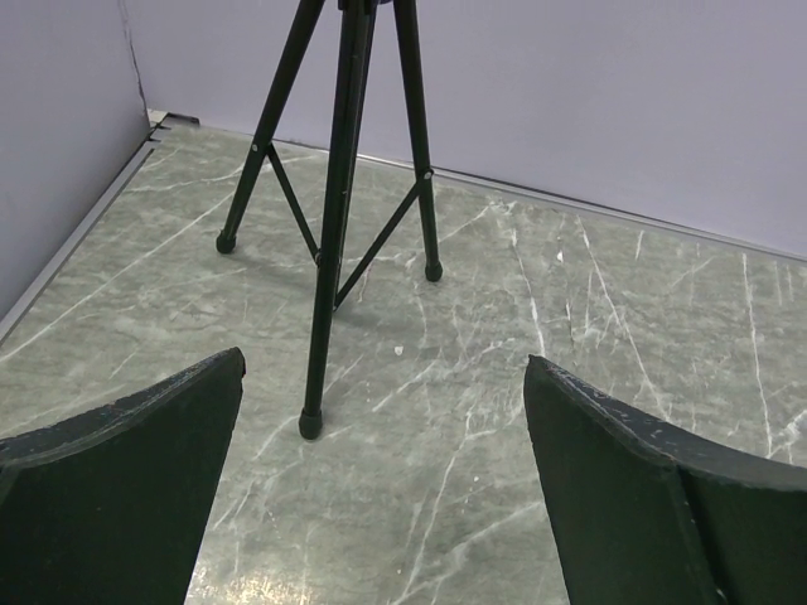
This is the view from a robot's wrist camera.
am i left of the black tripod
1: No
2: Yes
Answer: 1
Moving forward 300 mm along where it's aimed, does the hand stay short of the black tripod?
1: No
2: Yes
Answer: 1
